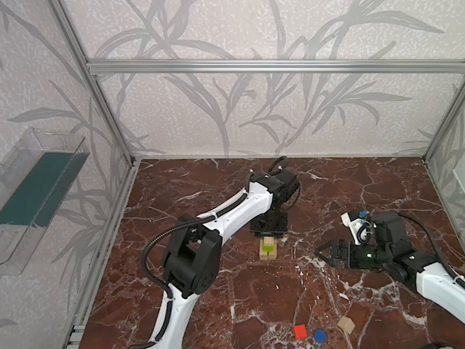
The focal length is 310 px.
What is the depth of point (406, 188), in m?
1.15
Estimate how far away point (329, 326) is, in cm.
83.9
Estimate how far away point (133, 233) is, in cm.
102.5
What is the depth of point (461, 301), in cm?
51.6
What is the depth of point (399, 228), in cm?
66.9
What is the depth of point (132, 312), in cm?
86.5
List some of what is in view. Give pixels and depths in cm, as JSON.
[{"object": "blue cylinder", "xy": [320, 335], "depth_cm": 82.4}, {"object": "red cube", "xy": [299, 330], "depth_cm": 82.6}, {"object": "small wood cube", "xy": [347, 324], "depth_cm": 82.6}]
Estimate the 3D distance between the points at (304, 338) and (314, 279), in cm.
16.6
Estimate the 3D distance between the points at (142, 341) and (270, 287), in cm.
36.4
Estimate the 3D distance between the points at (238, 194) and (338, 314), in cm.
46.7
